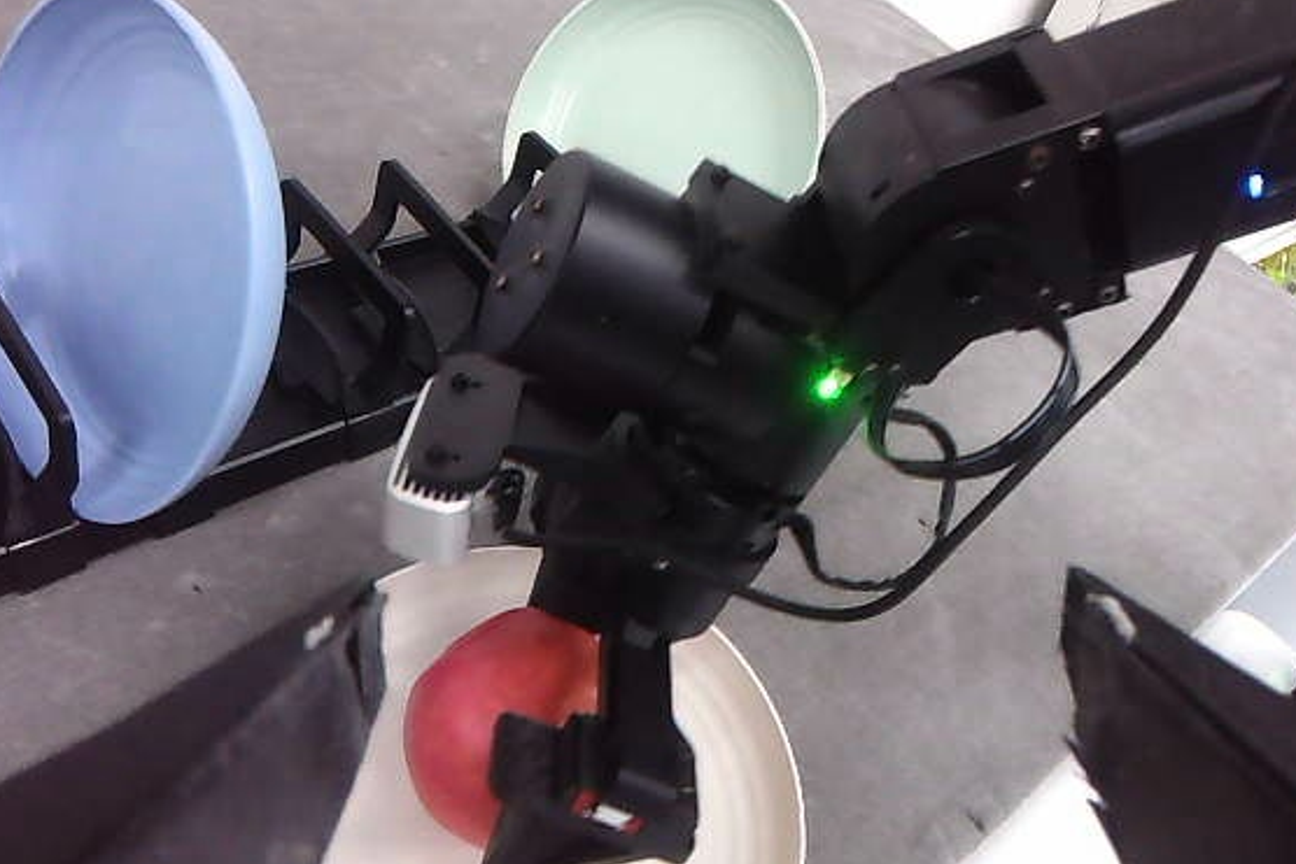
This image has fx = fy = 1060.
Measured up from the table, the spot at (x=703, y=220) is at ten inches.
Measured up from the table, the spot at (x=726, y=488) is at eight inches.
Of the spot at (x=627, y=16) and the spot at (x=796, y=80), the spot at (x=796, y=80) is higher.
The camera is sixteen inches above the table.
